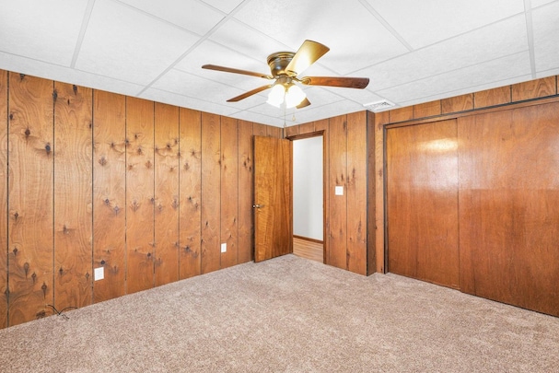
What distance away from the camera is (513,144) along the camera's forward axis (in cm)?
275

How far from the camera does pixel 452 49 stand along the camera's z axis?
195 cm

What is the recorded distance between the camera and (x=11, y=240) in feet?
7.72

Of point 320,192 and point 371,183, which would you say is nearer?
point 371,183

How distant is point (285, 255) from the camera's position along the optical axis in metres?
4.61

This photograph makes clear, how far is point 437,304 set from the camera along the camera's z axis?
111 inches

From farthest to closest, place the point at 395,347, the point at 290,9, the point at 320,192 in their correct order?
the point at 320,192 → the point at 395,347 → the point at 290,9

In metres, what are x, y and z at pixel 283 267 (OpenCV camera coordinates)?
(0.05, 1.23, 3.99)

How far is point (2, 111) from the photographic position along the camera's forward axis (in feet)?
7.52

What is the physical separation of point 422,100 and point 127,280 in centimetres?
413

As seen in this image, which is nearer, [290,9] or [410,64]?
[290,9]

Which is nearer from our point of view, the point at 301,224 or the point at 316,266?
the point at 316,266

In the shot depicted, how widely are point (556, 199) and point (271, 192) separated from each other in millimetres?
3362

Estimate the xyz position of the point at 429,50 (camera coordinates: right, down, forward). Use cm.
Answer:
(113, -103, 196)

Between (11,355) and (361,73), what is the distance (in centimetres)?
364

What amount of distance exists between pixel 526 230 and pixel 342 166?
2.15m

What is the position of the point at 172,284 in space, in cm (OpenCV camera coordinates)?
(-136, 124, 334)

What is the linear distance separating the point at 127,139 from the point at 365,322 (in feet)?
10.4

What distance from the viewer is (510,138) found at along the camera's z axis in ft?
9.06

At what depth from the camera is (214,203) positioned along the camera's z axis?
3811mm

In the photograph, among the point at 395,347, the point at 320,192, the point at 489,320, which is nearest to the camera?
the point at 395,347

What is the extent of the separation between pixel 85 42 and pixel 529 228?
167 inches

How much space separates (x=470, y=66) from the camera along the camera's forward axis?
225 cm
